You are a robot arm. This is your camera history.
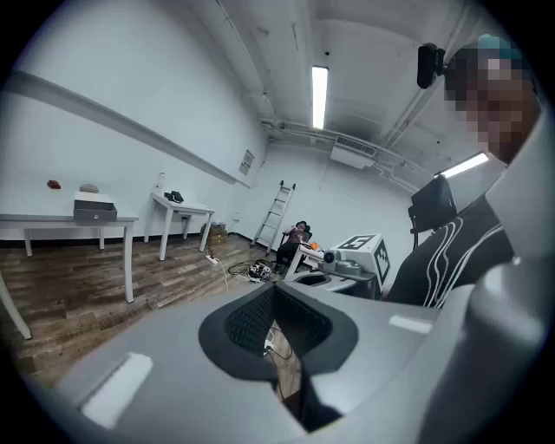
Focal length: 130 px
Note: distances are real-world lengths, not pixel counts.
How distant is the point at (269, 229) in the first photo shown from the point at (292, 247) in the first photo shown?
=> About 131 cm
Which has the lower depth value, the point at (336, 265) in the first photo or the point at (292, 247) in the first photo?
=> The point at (336, 265) in the first photo
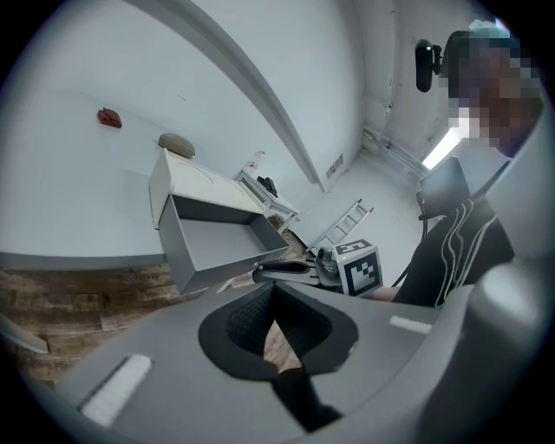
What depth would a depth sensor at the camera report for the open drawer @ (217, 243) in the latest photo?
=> About 24 cm
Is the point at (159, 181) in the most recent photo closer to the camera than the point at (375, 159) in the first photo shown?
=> Yep
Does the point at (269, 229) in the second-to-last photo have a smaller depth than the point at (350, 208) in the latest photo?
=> Nope
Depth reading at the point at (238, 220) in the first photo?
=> About 381 cm
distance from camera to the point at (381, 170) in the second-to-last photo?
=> About 267 cm
